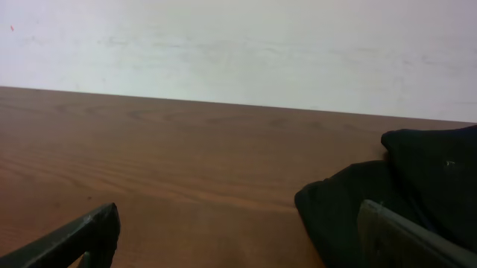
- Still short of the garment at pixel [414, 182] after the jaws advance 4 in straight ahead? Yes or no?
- yes
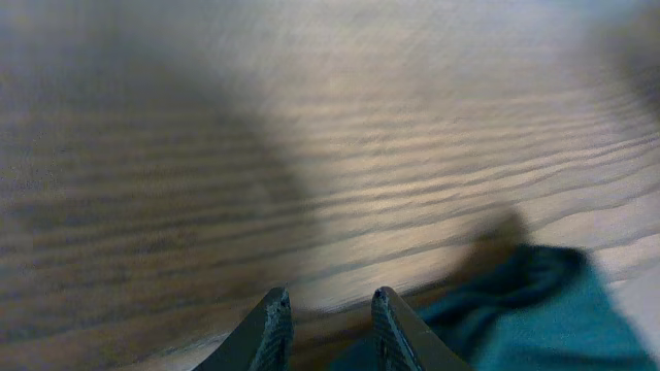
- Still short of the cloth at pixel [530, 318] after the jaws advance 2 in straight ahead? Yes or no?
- no
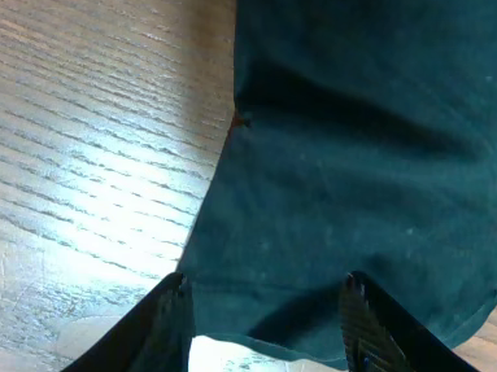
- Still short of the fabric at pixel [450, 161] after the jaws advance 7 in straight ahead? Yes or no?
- no
